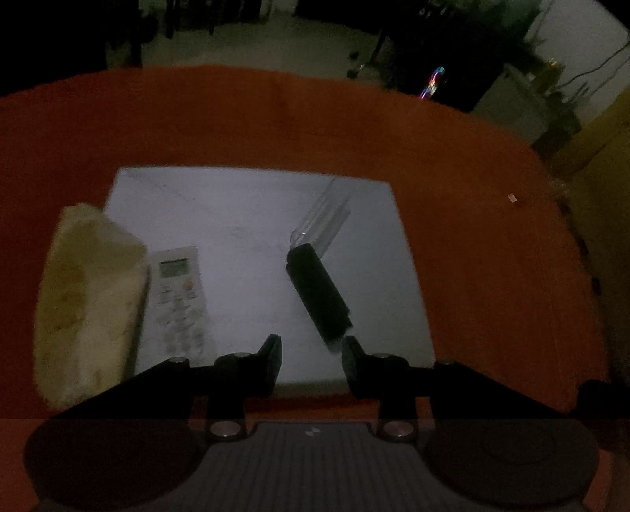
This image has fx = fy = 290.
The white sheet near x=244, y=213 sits 11.8 in from the camera.
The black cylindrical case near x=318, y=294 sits 10.2 in from the camera.
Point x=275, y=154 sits 15.5 in from the camera.
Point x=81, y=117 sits 13.9 in from the camera.
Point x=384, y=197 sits 14.1 in from the camera.
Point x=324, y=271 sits 10.6 in from the camera.
